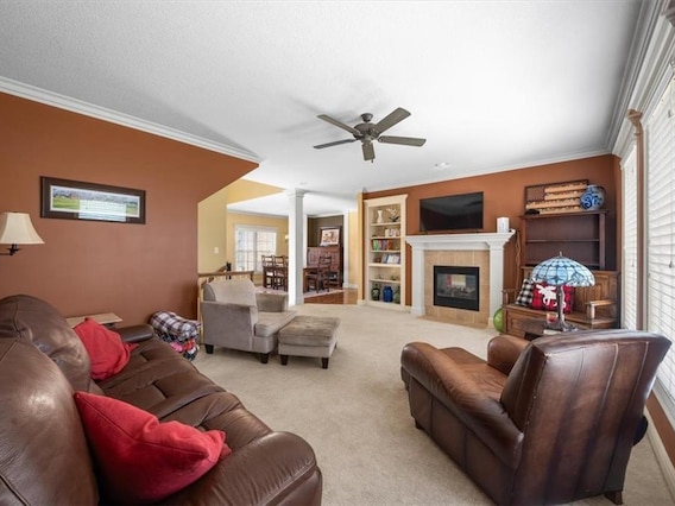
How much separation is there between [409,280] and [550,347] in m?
4.84

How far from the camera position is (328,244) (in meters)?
10.7

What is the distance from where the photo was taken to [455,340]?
423 centimetres

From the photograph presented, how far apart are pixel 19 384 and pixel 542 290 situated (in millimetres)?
4649

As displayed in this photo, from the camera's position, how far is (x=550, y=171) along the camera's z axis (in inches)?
179

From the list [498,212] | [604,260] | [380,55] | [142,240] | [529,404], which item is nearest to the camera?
[529,404]

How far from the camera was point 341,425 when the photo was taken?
7.00 ft

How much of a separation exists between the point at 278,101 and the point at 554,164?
12.9 ft

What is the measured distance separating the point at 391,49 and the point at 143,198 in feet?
9.02

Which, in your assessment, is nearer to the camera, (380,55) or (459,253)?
(380,55)

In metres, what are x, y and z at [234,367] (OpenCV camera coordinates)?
(-1.02, 1.13, 3.08)

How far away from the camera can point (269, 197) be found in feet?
24.4

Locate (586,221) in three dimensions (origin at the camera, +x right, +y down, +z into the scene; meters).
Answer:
(3.23, -0.41, 4.28)

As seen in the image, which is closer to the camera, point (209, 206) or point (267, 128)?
point (267, 128)

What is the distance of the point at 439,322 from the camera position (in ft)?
17.2

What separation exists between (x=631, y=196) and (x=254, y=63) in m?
3.63

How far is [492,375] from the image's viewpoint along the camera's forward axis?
198 cm

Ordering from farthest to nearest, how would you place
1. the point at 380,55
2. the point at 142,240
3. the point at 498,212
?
the point at 498,212 → the point at 142,240 → the point at 380,55

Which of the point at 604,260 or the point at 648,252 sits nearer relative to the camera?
the point at 648,252

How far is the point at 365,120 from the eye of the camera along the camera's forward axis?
2992 millimetres

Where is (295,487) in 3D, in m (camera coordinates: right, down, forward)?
(-0.13, 0.69, 0.92)

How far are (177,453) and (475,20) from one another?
2427 mm

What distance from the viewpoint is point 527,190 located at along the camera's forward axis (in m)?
4.77
